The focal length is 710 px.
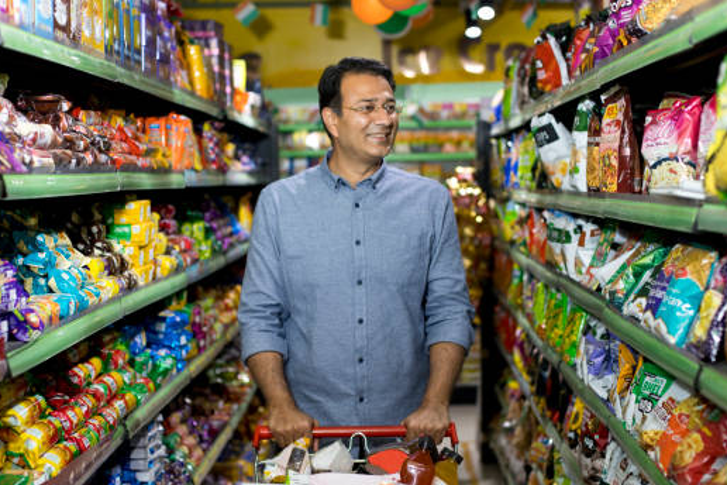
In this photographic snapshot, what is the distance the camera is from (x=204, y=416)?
3.71 meters

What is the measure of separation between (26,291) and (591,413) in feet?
6.26

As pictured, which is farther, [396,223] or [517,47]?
[517,47]

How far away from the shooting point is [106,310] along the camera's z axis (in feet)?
7.15

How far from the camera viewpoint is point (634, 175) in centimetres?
212

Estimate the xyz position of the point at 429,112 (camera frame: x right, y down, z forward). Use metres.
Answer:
(0.74, -1.47, 8.07)

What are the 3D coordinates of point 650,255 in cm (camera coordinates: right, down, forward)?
(83, 4, 208)

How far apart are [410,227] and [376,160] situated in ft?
0.88

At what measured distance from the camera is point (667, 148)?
184 centimetres

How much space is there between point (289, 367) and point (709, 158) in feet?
5.20

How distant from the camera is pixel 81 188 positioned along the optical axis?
1.95m

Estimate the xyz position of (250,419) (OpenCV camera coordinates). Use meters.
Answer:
(-0.75, 1.17, 4.70)

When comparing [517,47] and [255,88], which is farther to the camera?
[517,47]

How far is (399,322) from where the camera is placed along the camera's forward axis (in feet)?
8.27

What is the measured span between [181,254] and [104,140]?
913 millimetres

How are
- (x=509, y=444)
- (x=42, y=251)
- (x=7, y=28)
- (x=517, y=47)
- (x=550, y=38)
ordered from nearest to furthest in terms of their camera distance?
1. (x=7, y=28)
2. (x=42, y=251)
3. (x=550, y=38)
4. (x=509, y=444)
5. (x=517, y=47)

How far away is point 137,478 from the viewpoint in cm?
267

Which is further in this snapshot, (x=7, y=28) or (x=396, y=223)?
(x=396, y=223)

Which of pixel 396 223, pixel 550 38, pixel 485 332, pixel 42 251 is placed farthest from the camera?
pixel 485 332

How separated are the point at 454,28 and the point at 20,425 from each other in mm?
8003

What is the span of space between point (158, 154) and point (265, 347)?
1.04 m

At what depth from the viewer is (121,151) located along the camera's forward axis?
2552mm

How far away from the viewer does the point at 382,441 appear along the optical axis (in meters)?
2.15
